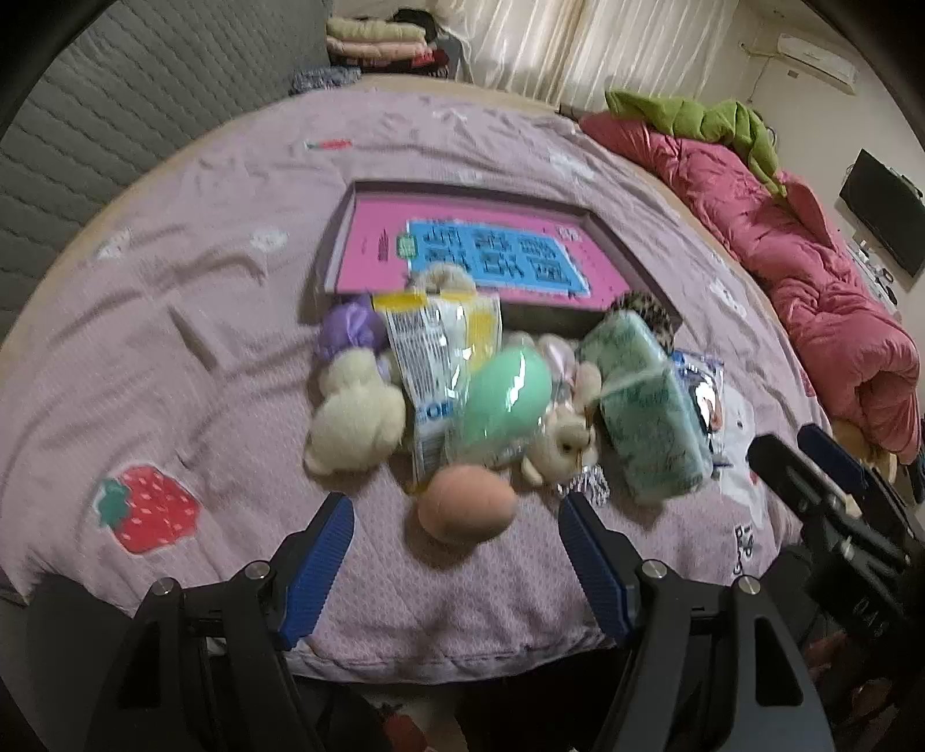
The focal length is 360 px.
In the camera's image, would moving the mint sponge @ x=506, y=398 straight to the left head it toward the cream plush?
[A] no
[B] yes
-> [B]
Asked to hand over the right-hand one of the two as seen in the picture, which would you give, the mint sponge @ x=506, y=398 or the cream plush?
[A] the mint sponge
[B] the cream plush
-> [A]
